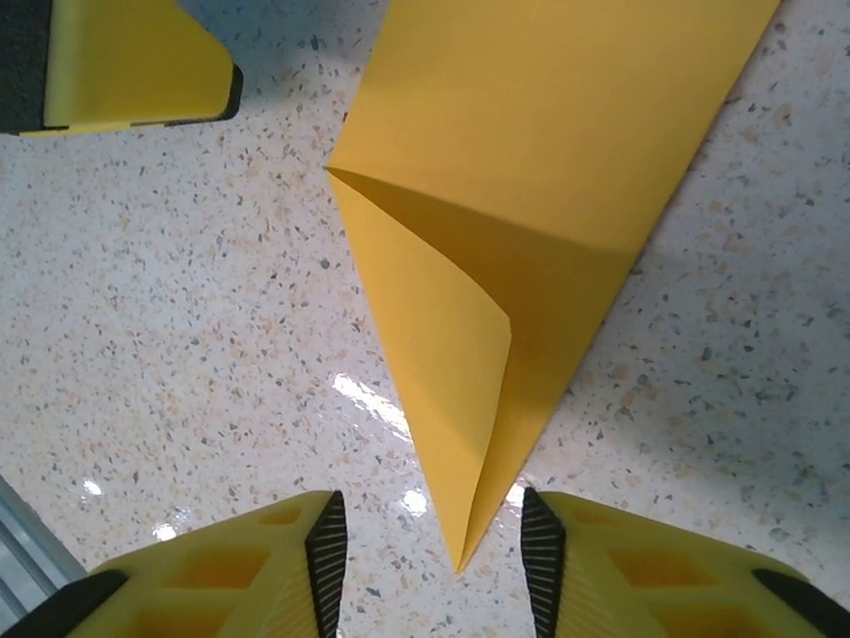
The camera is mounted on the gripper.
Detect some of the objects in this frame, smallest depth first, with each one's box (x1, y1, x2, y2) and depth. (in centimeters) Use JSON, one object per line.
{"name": "yellow black tool", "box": [0, 0, 242, 134], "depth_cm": 9.4}
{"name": "yellow folded paper", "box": [328, 0, 778, 570], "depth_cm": 14.6}

